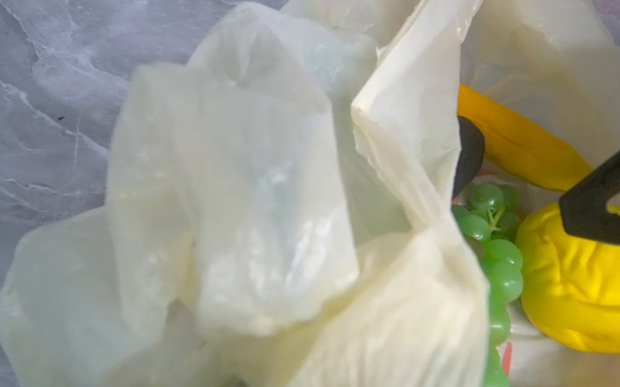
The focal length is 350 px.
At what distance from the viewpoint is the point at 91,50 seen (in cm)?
23.4

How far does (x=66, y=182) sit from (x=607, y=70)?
0.924 feet

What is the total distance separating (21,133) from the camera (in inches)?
7.77

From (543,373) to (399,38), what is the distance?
0.571ft

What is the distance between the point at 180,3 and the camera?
0.890ft

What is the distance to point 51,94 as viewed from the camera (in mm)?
212

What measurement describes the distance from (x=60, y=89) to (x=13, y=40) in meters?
0.051

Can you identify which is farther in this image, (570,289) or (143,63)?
(143,63)

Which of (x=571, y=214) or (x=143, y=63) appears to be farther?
(x=143, y=63)

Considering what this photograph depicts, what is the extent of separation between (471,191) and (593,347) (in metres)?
0.089

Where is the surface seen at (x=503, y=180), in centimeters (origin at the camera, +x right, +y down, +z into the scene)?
(12.2, -0.8, 22.2)

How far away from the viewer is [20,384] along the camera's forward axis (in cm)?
14.7

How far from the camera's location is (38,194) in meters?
0.184

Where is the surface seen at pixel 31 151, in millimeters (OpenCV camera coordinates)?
(-153, -22, 194)

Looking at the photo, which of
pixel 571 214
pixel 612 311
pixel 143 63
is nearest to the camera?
pixel 571 214

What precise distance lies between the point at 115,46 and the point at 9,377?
19.0 cm

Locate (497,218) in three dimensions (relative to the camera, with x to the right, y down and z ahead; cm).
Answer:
(10.4, 1.3, 19.6)

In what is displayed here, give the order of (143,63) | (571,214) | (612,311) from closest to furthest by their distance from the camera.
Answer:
(571,214)
(612,311)
(143,63)

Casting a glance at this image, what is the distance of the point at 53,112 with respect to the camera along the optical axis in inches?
8.15

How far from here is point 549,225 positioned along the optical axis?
176 millimetres

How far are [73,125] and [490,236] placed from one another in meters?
0.241

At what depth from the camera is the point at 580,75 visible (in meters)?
0.176
